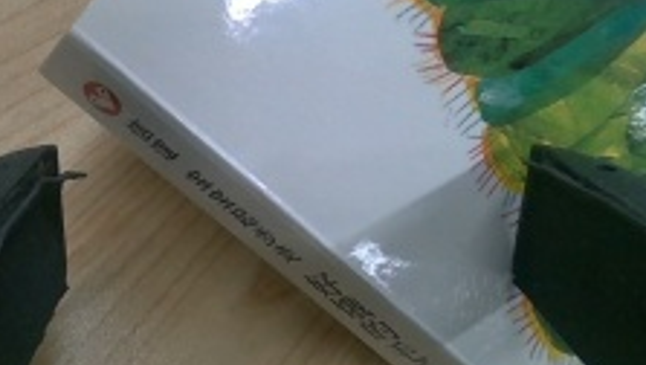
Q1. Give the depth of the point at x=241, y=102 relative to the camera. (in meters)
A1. around 0.089 m

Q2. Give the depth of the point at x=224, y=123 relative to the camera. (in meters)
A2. around 0.088 m

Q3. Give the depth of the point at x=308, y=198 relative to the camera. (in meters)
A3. around 0.094 m

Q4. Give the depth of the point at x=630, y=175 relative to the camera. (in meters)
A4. around 0.090 m

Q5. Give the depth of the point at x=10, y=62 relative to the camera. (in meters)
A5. around 0.131 m

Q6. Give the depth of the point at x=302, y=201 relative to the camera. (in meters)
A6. around 0.095 m

